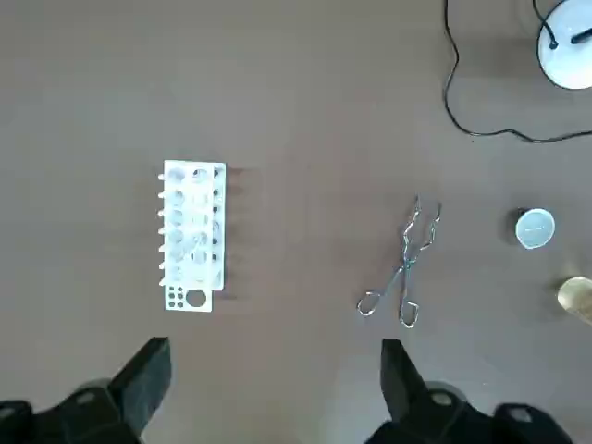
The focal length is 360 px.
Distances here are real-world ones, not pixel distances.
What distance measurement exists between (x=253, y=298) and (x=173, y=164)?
0.273 meters

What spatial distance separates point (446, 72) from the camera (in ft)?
1.861

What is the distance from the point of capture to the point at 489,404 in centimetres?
68.7

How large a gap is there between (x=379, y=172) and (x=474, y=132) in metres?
0.166

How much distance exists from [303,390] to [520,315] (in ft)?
1.387

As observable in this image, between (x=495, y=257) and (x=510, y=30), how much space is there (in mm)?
368

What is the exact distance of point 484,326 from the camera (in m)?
0.655

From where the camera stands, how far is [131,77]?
1.853 ft

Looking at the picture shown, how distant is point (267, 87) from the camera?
570 mm

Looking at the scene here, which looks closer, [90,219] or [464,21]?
[464,21]

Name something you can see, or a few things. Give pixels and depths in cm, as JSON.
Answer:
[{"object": "white test-tube rack", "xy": [192, 236], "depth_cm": 52.0}]

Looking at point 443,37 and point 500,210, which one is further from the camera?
point 500,210

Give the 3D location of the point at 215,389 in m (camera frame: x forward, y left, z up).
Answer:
(0.675, 0.154, -0.308)

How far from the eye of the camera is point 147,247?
2.034 ft

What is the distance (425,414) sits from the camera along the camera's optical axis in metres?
0.089

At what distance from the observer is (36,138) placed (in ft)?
1.910

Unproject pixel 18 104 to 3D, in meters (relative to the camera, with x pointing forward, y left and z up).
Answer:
(0.572, 0.449, 0.198)

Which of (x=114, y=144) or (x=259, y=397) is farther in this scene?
(x=259, y=397)
